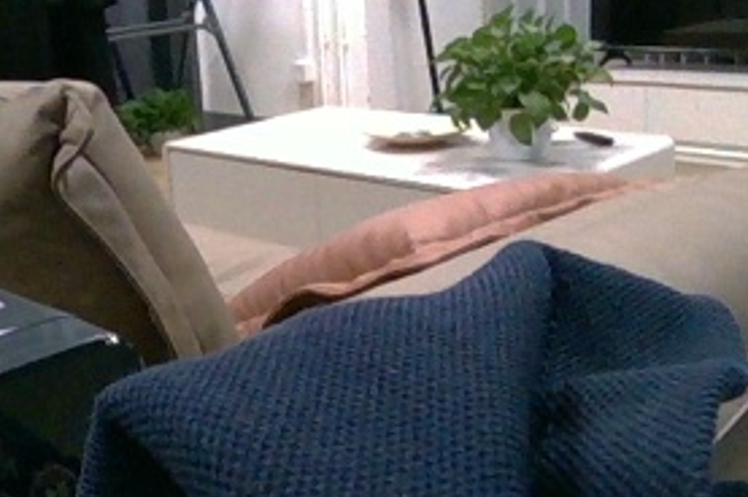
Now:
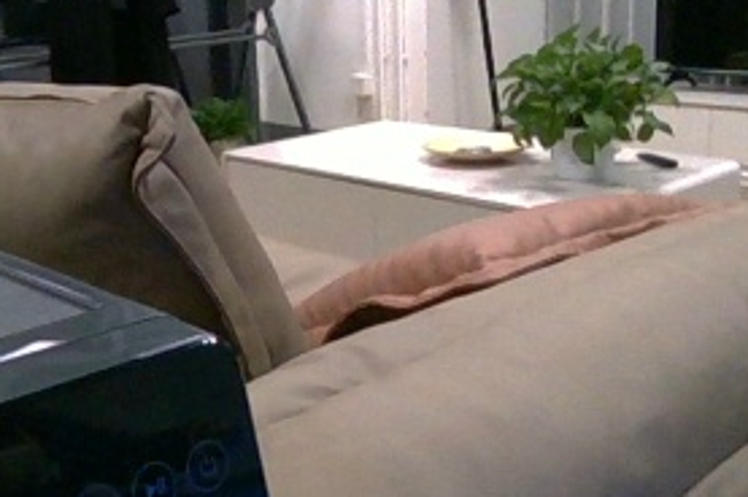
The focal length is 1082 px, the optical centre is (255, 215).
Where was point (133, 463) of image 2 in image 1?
[31, 468]
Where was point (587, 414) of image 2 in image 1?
hidden
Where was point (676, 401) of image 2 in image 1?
hidden
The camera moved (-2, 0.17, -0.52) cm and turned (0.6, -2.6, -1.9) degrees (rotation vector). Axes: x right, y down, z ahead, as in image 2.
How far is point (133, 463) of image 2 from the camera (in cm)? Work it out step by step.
Match in image 1: (31, 468)
Lens distortion: small
Without the rotation = (31, 468) rotated by (-0.6, 2.6, 1.9) degrees = (73, 471)
Parallax in x = 73 - 133 = -60 px
Pixels from centre = 73 - 255 = -182 px
Depth = (focal length * move right - pixels from centre * move ahead) / parallax = (1082 * (-2) - (-182) * (-0.52)) / (-60) = (-2164 - 94.64) / (-60) = -2258.64 / (-60) = 37.6 cm
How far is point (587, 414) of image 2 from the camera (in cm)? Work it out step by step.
Match in image 1: hidden, so can't triangulate
Depth by eye ~ 66.0 cm
